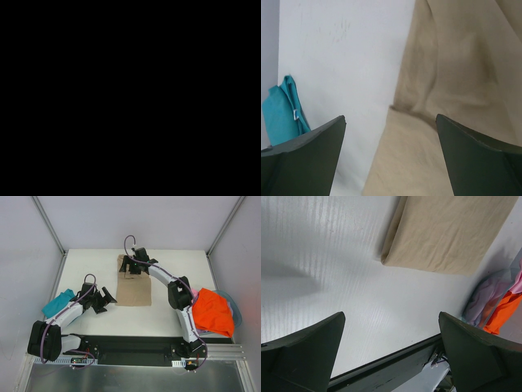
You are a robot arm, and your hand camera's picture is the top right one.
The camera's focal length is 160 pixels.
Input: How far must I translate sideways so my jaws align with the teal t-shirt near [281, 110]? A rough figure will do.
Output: 12in left.
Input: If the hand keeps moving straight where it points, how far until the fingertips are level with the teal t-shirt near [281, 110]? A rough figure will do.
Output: Approximately 7in.
